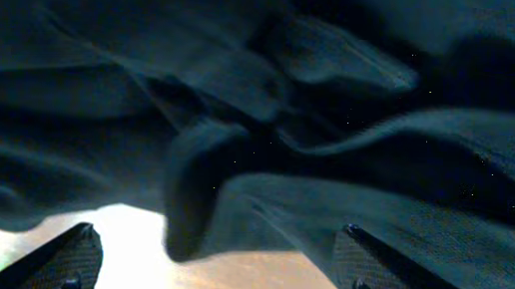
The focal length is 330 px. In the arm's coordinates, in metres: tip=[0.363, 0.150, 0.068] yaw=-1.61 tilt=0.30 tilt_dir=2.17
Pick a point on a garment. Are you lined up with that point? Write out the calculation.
Garment: at (271, 92)
Where the gripper would land: (239, 163)
Error right in the picture ~ 0.009 m
Error up in the picture ~ 0.026 m
Picture right, in the arm's axes = (cos(yaw), sin(yaw)) = (cos(-1.61), sin(-1.61)) = (-0.039, -0.999)
Picture up, in the arm's axes = (-sin(yaw), cos(yaw)) = (0.999, -0.039)
Move = error right * picture right + error up * picture up = 0.009 * (-0.039, -0.999) + 0.026 * (0.999, -0.039) = (0.026, -0.010) m
Target = tip + move = (0.363, 0.150) + (0.026, -0.010) = (0.389, 0.140) m
Distance to move = sqrt(0.026**2 + (-0.010)**2) = 0.028 m
Lined up (within 0.02 m)? 0.028 >= 0.02, so no
